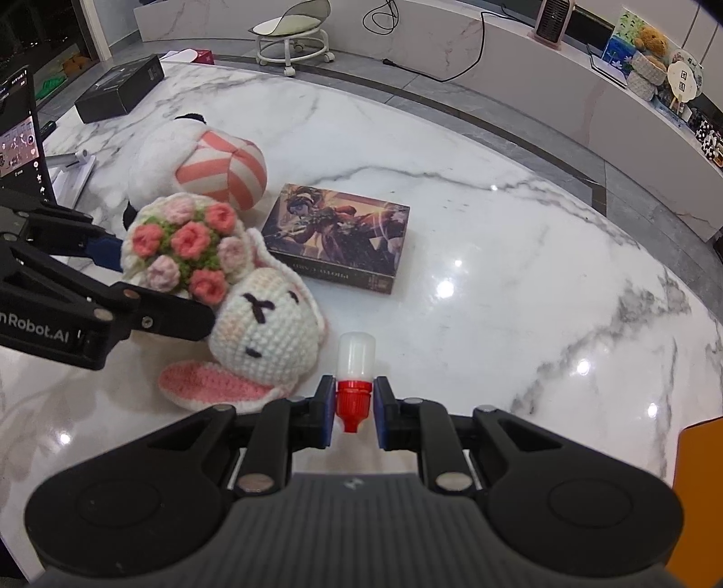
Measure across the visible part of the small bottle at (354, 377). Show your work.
Real span ~ 4.7 cm
Endpoints: (352, 432), (357, 332)
Span in the image = sqrt((357 - 352)**2 + (432 - 332)**2) = 100 px
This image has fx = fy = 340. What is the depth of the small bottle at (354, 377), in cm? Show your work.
Distance from the camera = focal length * real span / span in the image = 340 * 4.7 / 100 = 16.0 cm
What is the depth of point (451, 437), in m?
0.077
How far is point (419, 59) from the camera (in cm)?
104.2
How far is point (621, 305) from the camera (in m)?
0.218
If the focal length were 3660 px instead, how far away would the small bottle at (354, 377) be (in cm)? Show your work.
Distance from the camera = focal length * real span / span in the image = 3660 * 4.7 / 100 = 172.0 cm
